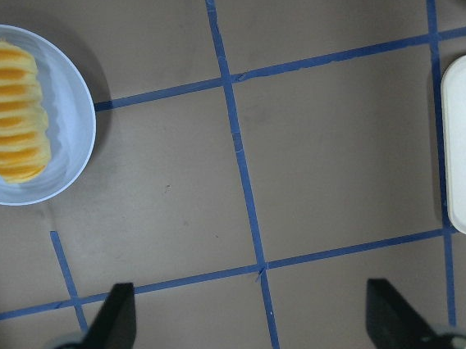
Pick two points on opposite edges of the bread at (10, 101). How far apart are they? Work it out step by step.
Real size ≈ 15.0 cm
Opposite edges: (0, 41), (24, 181)
Size in the image = √((24 − 0)² + (181 − 41)²) = 142 px
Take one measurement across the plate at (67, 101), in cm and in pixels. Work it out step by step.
Real size ≈ 19.4 cm
Opposite edges: (25, 30), (25, 204)
Size in the image = 204 − 30 = 174 px
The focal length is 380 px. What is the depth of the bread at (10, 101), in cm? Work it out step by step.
Distance from the camera = focal length × real size / size in the image = 380 × 15.0 / 142 = 40.1 cm
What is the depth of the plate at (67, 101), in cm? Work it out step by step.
Distance from the camera = focal length × real size / size in the image = 380 × 19.4 / 174 = 42.4 cm
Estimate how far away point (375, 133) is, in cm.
45.2
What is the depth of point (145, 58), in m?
0.43
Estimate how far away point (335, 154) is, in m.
0.46
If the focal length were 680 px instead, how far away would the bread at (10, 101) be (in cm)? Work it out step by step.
Distance from the camera = focal length × real size / size in the image = 680 × 15.0 / 142 = 71.8 cm
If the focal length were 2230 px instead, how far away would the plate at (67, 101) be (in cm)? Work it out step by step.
Distance from the camera = focal length × real size / size in the image = 2230 × 19.4 / 174 = 248.6 cm
